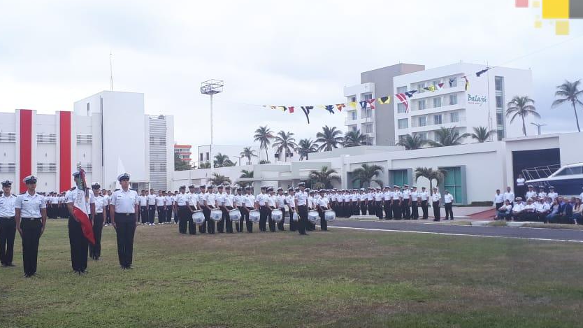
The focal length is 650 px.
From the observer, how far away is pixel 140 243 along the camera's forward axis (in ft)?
63.0

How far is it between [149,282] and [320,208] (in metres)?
14.1

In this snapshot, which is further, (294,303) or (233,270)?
(233,270)

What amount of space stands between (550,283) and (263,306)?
470 centimetres

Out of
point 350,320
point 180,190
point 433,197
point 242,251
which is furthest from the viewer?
point 433,197

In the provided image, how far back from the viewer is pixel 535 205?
28.1 meters

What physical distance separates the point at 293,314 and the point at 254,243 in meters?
10.8

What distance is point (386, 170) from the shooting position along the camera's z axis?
54.7 metres

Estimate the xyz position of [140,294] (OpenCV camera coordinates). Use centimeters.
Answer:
(-227, 195, 968)

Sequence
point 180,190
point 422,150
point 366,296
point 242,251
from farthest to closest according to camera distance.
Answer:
point 422,150 > point 180,190 > point 242,251 > point 366,296

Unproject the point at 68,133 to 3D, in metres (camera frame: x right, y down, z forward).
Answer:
(-21.25, -2.91, 60.38)

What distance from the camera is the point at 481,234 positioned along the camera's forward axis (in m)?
21.1

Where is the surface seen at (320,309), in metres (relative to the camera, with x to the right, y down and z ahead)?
(0.37, 1.86, 8.40)

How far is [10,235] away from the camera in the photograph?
1312 centimetres

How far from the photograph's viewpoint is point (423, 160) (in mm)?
52040

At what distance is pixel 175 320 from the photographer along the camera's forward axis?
7803 millimetres

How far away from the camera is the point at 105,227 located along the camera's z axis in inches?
1132

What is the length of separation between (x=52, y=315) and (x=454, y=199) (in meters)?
44.1

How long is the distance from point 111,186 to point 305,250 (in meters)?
48.0

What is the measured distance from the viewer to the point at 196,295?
31.1 ft

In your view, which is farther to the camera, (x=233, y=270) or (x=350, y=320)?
(x=233, y=270)

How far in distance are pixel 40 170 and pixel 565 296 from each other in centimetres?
5693
